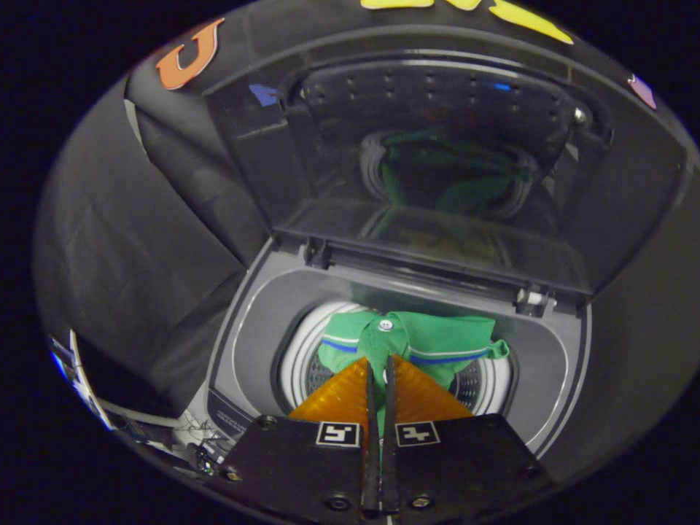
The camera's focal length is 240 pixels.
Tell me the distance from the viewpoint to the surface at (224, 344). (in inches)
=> 8.1 inches
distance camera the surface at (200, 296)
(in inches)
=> 37.2 inches
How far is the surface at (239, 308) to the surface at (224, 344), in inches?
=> 1.9 inches
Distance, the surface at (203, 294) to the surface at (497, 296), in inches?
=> 45.7 inches
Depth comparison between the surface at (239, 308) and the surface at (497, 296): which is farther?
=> The surface at (239, 308)
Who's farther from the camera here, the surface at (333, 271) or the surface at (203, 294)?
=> The surface at (203, 294)
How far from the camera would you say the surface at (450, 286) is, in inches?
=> 7.0 inches
